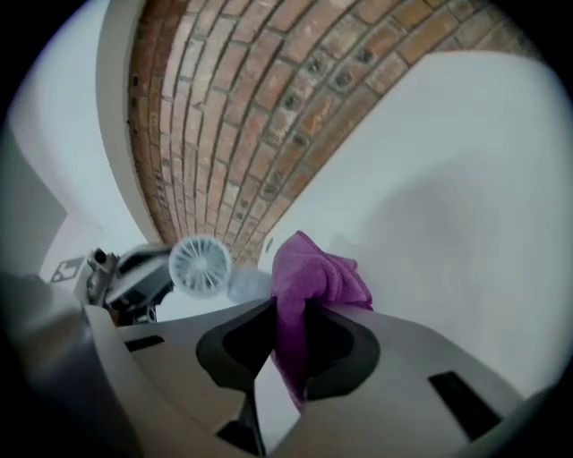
| the cloth at 308,287 depth estimate | 95 millimetres |
| the point at 289,222 depth estimate | 434 millimetres |
| the point at 409,254 depth estimate | 109 millimetres |
